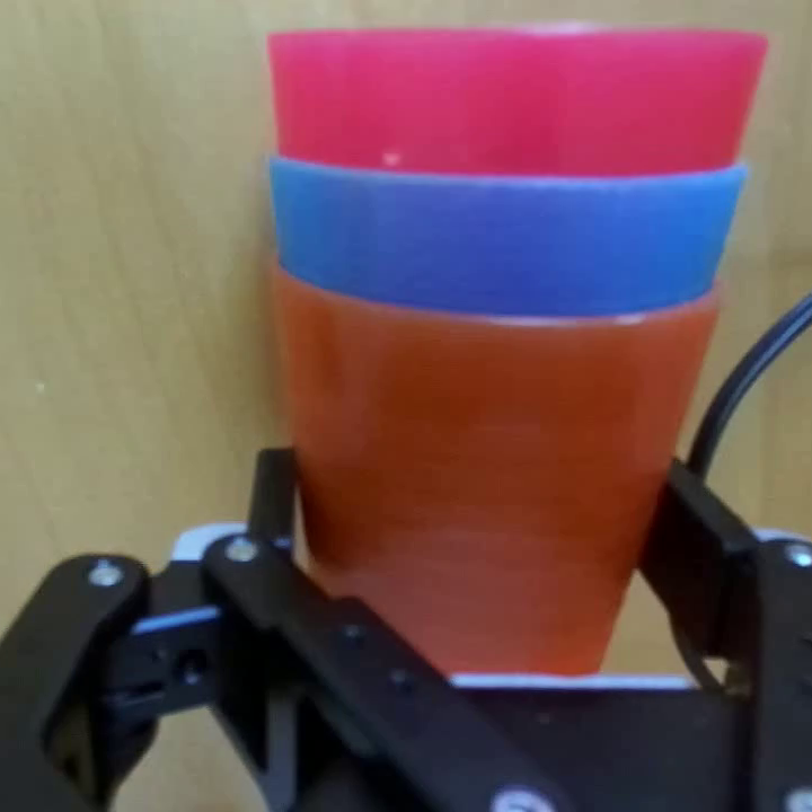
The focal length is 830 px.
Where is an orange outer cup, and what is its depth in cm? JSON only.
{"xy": [483, 426], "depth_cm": 12.4}
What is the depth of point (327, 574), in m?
0.151
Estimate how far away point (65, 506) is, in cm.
20.4
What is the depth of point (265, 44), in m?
0.170
